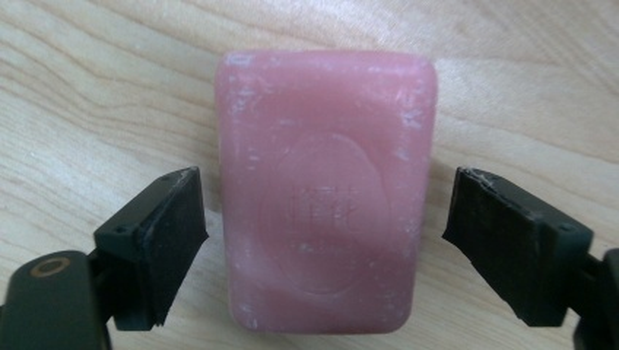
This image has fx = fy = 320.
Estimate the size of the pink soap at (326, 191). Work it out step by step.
Physical size ≈ 7.0 cm
Opposite edges: (326, 51), (326, 331)
Apparent size = 331 − 51 = 280 px
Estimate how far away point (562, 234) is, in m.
0.060
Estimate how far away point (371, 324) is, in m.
0.086
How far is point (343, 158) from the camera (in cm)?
7.2
